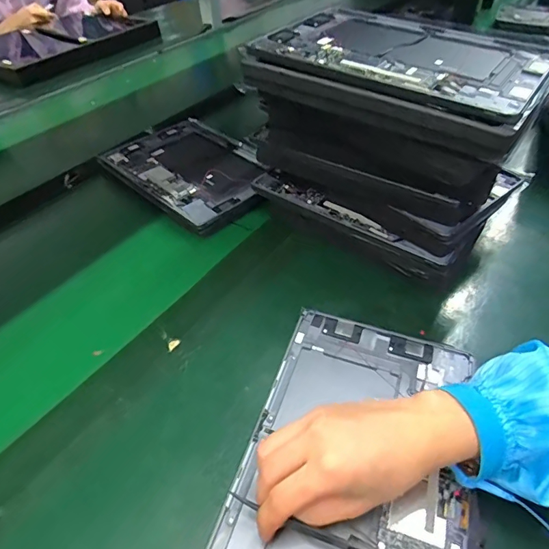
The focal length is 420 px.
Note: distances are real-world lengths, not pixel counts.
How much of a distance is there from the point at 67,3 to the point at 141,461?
1406mm

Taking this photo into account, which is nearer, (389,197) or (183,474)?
(183,474)

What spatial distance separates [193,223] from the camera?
1.723 feet

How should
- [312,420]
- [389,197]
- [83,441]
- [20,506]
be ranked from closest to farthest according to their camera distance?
[312,420] → [20,506] → [83,441] → [389,197]

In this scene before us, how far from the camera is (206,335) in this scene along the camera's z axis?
43.9cm

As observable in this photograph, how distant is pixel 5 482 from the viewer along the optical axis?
33.5 cm

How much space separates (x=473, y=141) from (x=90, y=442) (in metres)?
0.394

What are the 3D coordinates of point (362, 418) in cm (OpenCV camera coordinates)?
(5.9, 9.6, 28.4)

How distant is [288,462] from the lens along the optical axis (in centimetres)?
27.8

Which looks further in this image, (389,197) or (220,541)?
(389,197)

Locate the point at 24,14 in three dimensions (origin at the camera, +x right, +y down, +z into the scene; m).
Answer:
(-0.654, -0.679, 1.095)

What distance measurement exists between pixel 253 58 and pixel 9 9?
3.708ft

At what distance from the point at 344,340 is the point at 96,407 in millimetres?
236

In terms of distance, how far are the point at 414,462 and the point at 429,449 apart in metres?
0.014

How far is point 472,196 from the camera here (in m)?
0.403

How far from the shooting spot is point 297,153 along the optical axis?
484 mm

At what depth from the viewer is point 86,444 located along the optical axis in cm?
36.2

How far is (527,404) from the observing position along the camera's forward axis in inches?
11.30

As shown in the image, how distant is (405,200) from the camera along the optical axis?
0.438 m

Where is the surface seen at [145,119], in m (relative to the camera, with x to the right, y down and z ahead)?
(-0.402, -0.482, 1.307)

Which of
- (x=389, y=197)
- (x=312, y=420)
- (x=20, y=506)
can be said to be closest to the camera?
(x=312, y=420)

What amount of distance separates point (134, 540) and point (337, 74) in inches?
16.19

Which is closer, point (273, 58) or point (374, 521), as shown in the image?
point (374, 521)
